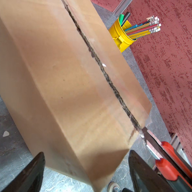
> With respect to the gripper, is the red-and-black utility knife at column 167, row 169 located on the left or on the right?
right
